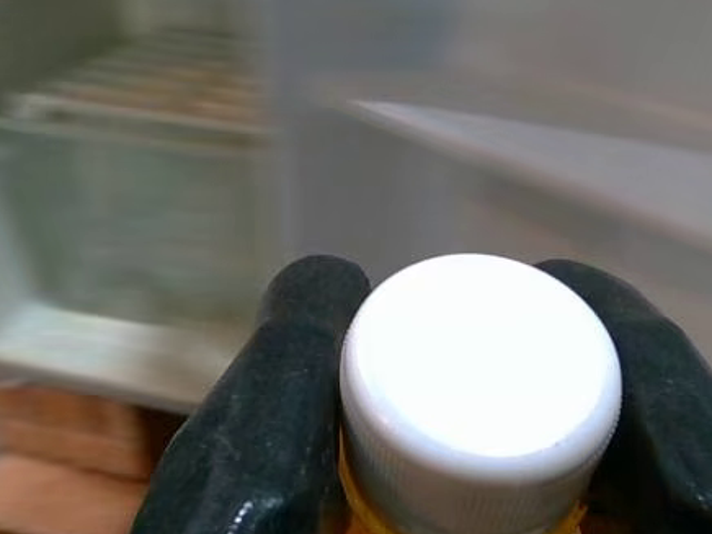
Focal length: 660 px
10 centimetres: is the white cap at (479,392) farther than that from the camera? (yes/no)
no
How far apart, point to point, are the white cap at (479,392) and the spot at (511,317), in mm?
roughly 10 millimetres
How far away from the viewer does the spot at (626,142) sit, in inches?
roughly 8.8 inches
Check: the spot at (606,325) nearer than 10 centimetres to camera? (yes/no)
yes
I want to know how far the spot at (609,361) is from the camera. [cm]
roughly 6.4 centimetres
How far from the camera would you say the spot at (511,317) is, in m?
roughly 0.069 metres
